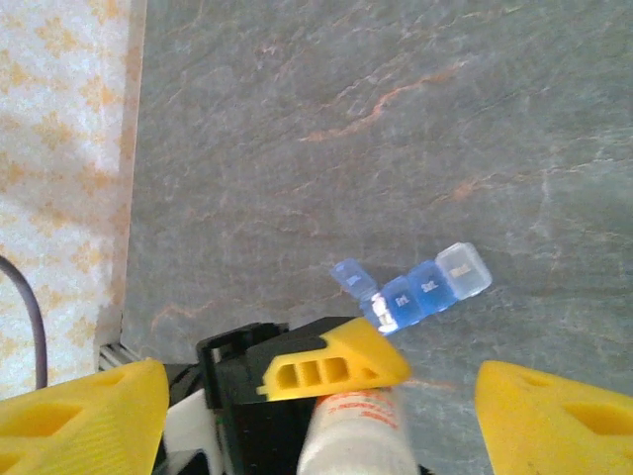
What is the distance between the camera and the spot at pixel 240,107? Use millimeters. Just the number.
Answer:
480
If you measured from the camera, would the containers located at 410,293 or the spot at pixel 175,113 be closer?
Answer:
containers located at 410,293
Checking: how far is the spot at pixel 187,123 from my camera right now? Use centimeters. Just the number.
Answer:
54.8
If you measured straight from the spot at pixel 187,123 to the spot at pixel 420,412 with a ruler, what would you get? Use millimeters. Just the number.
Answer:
469
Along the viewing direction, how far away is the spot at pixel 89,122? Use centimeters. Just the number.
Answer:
65.2
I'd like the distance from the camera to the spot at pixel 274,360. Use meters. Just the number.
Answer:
0.173
